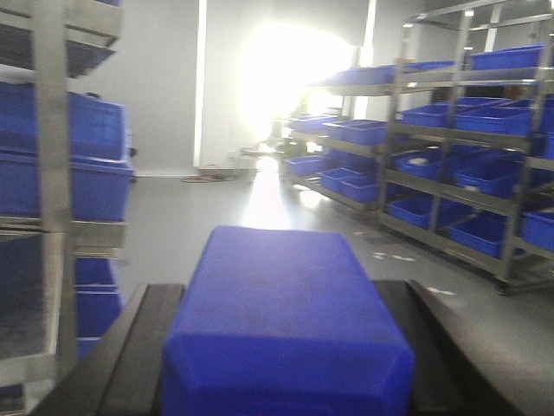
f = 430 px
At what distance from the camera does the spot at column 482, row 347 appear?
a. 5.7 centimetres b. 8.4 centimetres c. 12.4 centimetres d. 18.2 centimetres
b

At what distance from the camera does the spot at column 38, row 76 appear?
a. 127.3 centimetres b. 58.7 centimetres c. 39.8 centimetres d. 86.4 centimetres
d

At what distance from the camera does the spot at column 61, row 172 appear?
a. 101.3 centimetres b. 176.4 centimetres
a

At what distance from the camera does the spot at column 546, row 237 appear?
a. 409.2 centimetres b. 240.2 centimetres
b

